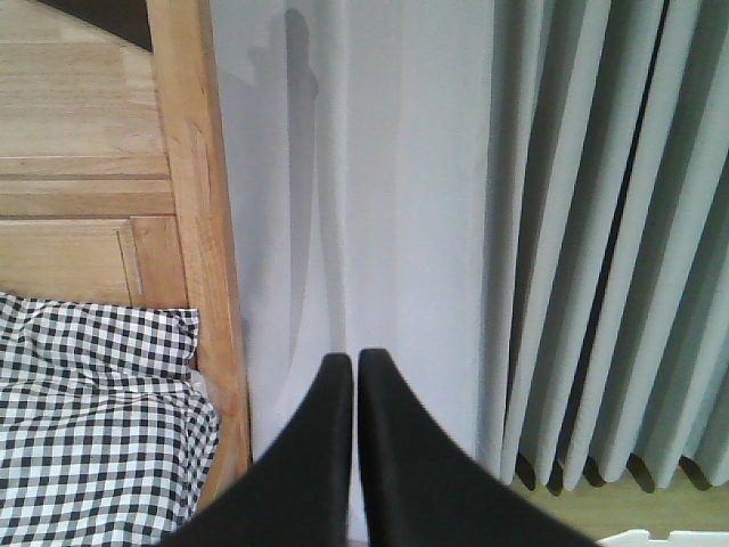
Depth reading at point column 650, row 511?
1249 mm
Work out how far point column 504, row 205 is from the camera's viewpoint.
990 mm
I want to know how far point column 656, row 409 is from the camera.
1243 mm
